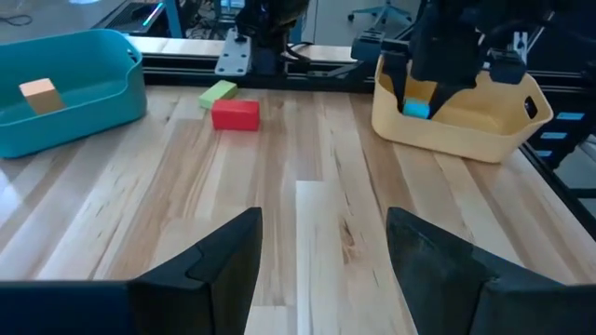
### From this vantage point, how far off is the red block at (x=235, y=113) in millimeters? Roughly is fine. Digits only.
397

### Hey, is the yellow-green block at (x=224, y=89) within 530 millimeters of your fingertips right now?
yep

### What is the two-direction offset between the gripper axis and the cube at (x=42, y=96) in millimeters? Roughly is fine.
310 to the left and 18 up

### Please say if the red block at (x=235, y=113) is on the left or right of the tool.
left

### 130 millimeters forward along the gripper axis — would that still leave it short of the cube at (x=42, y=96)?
yep

